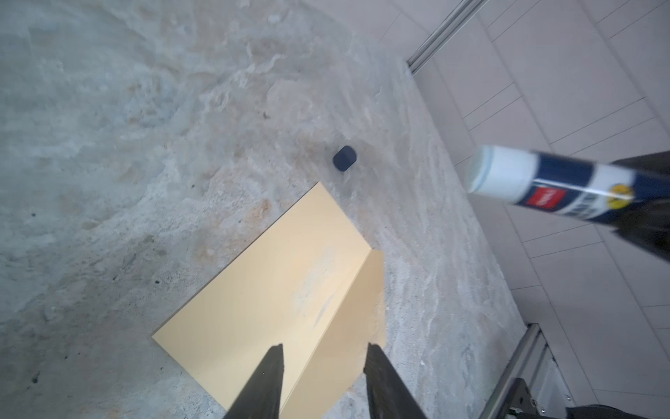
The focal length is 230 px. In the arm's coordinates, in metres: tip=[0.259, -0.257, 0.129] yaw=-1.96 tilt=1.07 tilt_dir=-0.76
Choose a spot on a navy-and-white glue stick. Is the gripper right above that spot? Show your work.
Navy-and-white glue stick: pixel (582, 189)
Where the gripper would land: (235, 359)
Offset right in the picture ≈ 0.080 m
Offset up in the picture ≈ 0.059 m
Picture right, in the arm's axes = (cos(yaw), sin(yaw)) = (cos(-1.96), sin(-1.96)) = (-0.379, -0.925)
Picture up, in the arm's axes = (-sin(yaw), cos(yaw)) = (0.925, -0.379)
Move = offset right · picture right + offset up · picture up = 0.080 · (-0.379, -0.925) + 0.059 · (0.925, -0.379) = (0.024, -0.096) m
New position = tip + move = (0.259, -0.257) + (0.024, -0.096) = (0.283, -0.353) m
Length of the move = √(0.024² + (-0.096)²) = 0.099 m
Lined up (within 0.02 m)? 0.099 ≥ 0.02, so no
